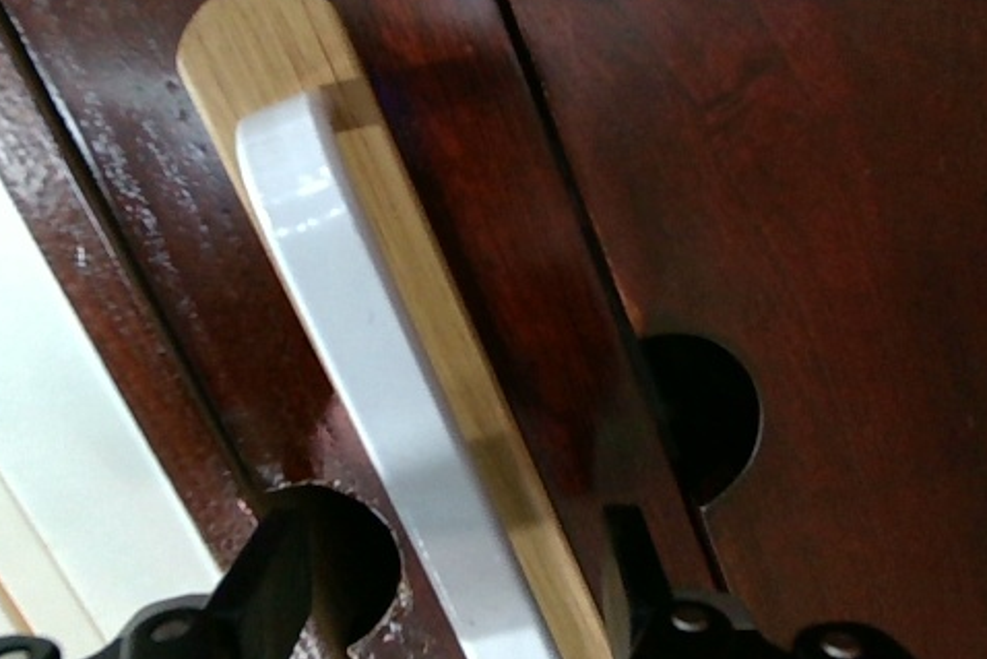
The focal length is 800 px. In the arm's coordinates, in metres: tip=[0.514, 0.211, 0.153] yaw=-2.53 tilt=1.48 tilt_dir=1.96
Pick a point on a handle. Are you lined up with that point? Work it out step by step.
Handle: at (385, 379)
Spot straight below the gripper: (633, 424)
Offset right in the image ≈ -0.030 m
Offset up in the image ≈ 0.043 m
Image right, in the arm's axes = (cos(yaw), sin(yaw)) = (cos(-2.53), sin(-2.53)) = (-0.819, -0.574)
Image up, in the arm's axes = (-sin(yaw), cos(yaw)) = (0.574, -0.819)
Move = offset right · image right + offset up · image up = -0.030 · (-0.819, -0.574) + 0.043 · (0.574, -0.819) = (0.049, -0.018) m
Goal = tip + move = (0.514, 0.211) + (0.049, -0.018) = (0.563, 0.193) m
Length of the move = √(0.049² + (-0.018)²) = 0.052 m
Lined up (within 0.02 m)? 0.052 ≥ 0.02, so no
